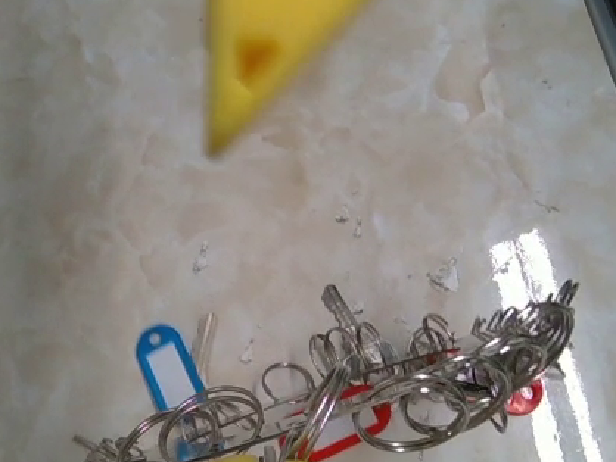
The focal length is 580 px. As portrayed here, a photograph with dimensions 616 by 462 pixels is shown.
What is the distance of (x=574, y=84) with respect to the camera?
310 mm

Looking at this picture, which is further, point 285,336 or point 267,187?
point 267,187

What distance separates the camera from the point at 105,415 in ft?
0.813

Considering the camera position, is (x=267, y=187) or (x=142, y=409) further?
(x=267, y=187)

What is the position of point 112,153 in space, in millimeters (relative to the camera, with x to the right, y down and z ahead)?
(-104, -41, 307)

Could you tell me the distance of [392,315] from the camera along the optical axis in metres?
0.262

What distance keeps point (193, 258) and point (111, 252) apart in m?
0.043

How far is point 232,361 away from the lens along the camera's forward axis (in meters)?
0.256

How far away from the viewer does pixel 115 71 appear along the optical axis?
1.086 ft

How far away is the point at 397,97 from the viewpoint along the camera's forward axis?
0.313 metres

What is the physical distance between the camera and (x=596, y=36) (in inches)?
12.71

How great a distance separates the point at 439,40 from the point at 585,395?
7.68 inches

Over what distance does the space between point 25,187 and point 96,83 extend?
0.073 metres

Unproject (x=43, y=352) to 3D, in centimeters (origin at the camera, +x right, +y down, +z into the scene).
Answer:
(-12.5, 5.7, 26.2)

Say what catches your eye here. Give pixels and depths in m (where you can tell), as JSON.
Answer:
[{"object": "keyring", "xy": [473, 378]}, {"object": "blue tag", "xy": [167, 364], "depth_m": 0.257}]

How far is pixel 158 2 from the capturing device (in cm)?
35.2

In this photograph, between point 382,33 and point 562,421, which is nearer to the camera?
point 562,421

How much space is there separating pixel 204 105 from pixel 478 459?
221 millimetres
